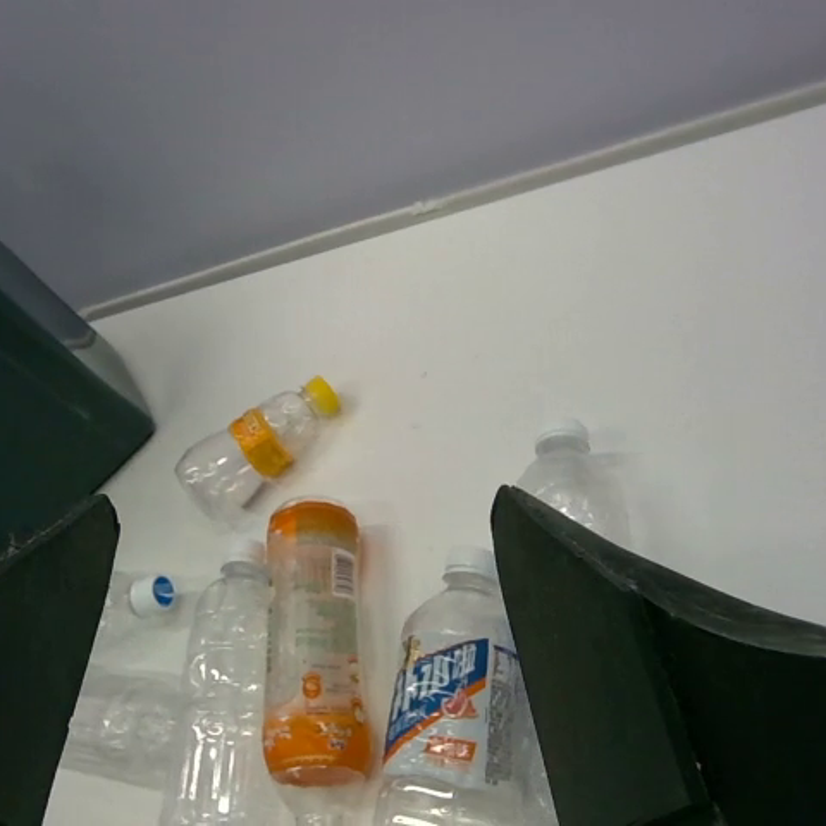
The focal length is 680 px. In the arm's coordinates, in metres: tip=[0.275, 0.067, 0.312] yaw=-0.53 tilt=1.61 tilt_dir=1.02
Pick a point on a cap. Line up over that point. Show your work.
Cap: pixel (326, 400)
Going straight down, the gripper lands at: (616, 795)
Offset right in the image ≈ -0.140 m
Offset up in the image ≈ 0.308 m
Image right, in the arm's axes = (cos(yaw), sin(yaw)) = (cos(-0.53), sin(-0.53)) = (0.863, -0.506)
Image up, in the arm's axes = (-sin(yaw), cos(yaw)) = (0.506, 0.863)
Move = offset right * image right + offset up * image up = -0.140 * (0.863, -0.506) + 0.308 * (0.506, 0.863) = (0.035, 0.337) m
New position = tip + move = (0.275, 0.067) + (0.035, 0.337) = (0.310, 0.404) m
Length of the move = sqrt(0.035^2 + 0.337^2) = 0.339 m
Already lined up (within 0.02 m)? 0.339 >= 0.02, so no
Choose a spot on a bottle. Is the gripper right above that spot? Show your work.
Bottle: pixel (317, 747)
Going straight down, the gripper lands at: (616, 795)
Offset right in the image ≈ -0.139 m
Offset up in the image ≈ 0.031 m
Image right, in the arm's axes = (cos(yaw), sin(yaw)) = (cos(-0.53), sin(-0.53)) = (0.863, -0.506)
Image up, in the arm's axes = (-sin(yaw), cos(yaw)) = (0.506, 0.863)
Move = offset right * image right + offset up * image up = -0.139 * (0.863, -0.506) + 0.031 * (0.506, 0.863) = (-0.104, 0.097) m
New position = tip + move = (0.275, 0.067) + (-0.104, 0.097) = (0.171, 0.164) m
Length of the move = sqrt((-0.104)^2 + 0.097^2) = 0.142 m
Lined up (within 0.02 m)? 0.142 >= 0.02, so no
